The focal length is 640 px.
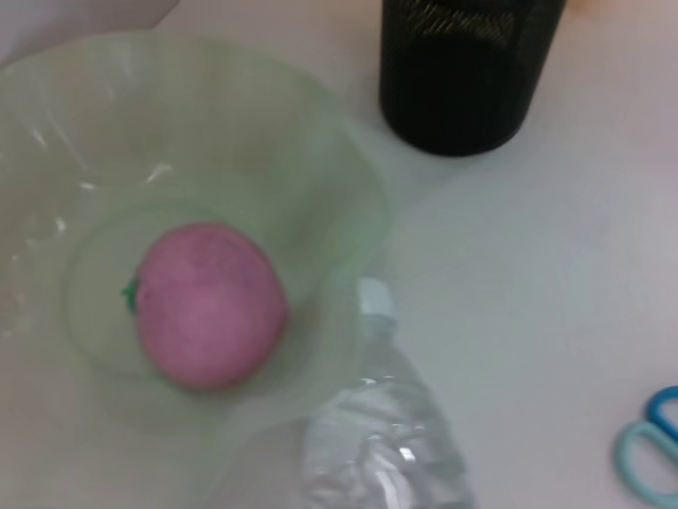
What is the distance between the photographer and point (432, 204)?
1.064 ft

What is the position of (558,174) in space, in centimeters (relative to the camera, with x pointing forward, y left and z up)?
(33.0, -11.6, 4.2)

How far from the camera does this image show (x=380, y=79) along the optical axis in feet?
1.086

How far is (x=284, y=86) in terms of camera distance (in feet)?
0.986

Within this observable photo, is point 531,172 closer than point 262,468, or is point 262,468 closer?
point 262,468

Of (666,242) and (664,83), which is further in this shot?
(664,83)

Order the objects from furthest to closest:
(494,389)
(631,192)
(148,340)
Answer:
(631,192) > (494,389) > (148,340)

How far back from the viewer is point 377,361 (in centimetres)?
28.9

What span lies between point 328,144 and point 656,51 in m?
0.208

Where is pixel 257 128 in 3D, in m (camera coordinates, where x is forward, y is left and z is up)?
(0.311, 0.035, 0.062)

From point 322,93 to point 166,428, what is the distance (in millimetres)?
163

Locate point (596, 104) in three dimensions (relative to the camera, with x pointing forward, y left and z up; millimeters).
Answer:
(349, -142, 82)

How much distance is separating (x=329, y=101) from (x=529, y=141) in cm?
11.5

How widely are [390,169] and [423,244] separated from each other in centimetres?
4.6

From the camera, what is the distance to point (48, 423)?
0.281m

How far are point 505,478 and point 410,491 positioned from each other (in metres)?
0.040

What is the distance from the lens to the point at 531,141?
1.114 ft

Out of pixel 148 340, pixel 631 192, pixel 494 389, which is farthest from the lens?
pixel 631 192

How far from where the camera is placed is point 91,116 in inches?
12.24

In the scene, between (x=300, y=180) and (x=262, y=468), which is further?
(x=300, y=180)

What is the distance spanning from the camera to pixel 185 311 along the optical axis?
0.243 metres

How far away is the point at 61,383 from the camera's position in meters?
0.289

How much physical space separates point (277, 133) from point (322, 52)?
3.52 inches
